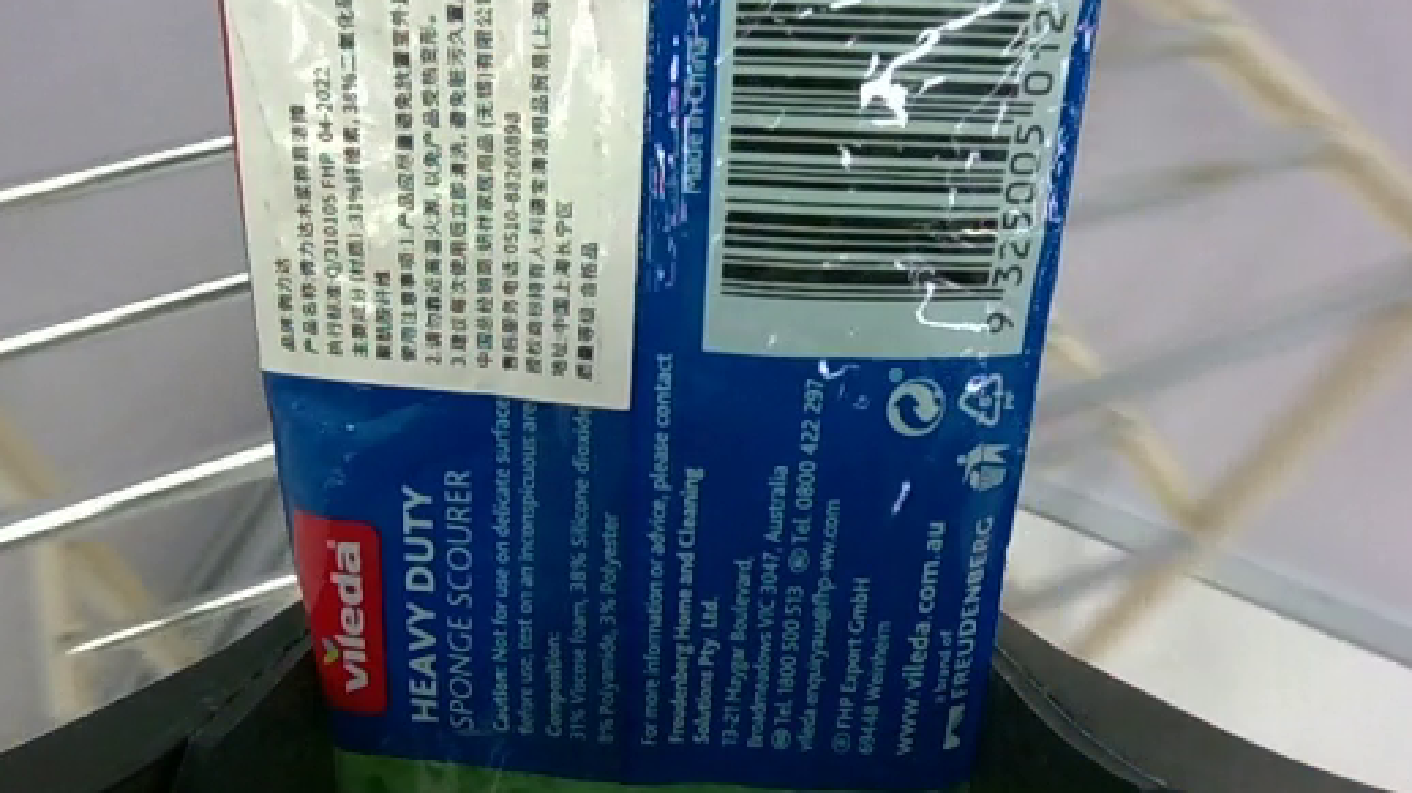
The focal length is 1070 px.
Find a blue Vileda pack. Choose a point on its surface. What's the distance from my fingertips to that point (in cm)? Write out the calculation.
Where the fingertips would meet: pixel (642, 594), depth: about 14.9 cm
Blue Vileda pack: pixel (661, 121), depth: about 9.0 cm
Ahead = object depth - fingertip depth = 9.0 - 14.9 = -5.9 cm
Right of the fingertips: about 0.1 cm
Down from the fingertips: about -4.7 cm
Straight-line distance = sqrt(ahead^2 + right^2 + down^2) = sqrt((-5.9)^2 + 0.1^2 + (-4.7)^2) = 7.5 cm
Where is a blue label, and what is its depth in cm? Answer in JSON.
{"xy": [734, 579], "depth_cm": 10.2}
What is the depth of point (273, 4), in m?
0.089
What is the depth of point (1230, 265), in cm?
48.4
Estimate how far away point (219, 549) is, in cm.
61.1
